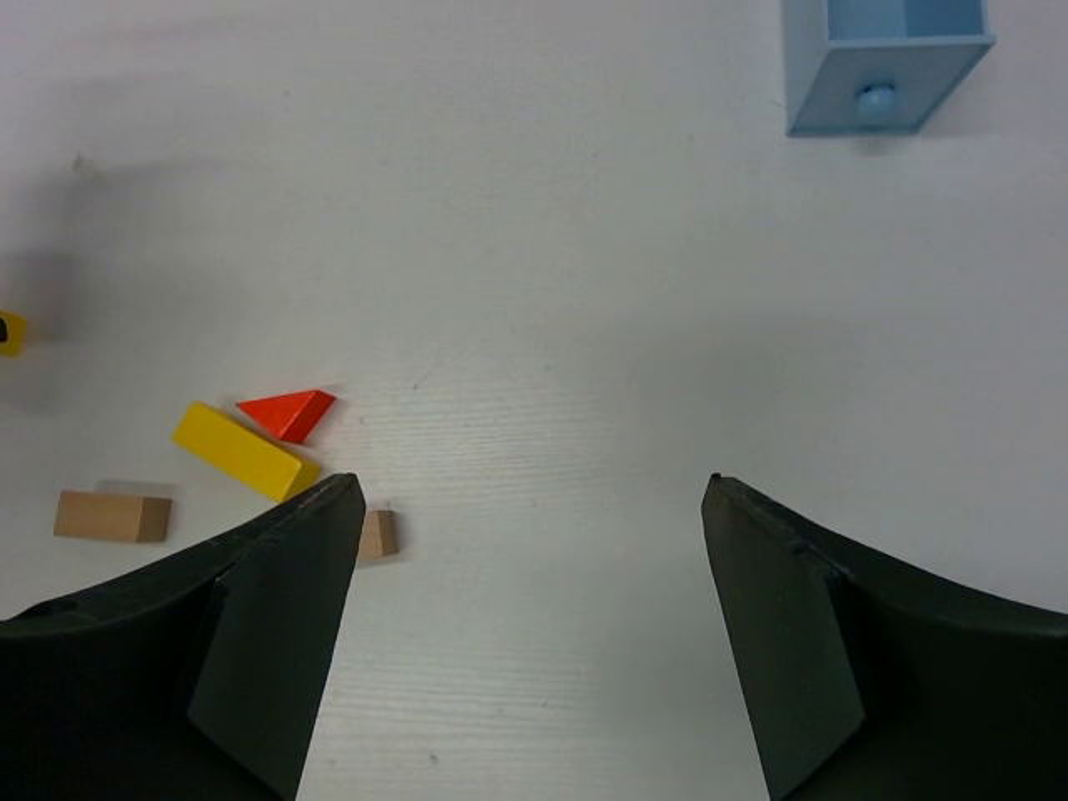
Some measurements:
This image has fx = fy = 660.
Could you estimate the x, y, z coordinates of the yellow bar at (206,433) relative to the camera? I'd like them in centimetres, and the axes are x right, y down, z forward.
(-17.3, 1.9, 35.2)

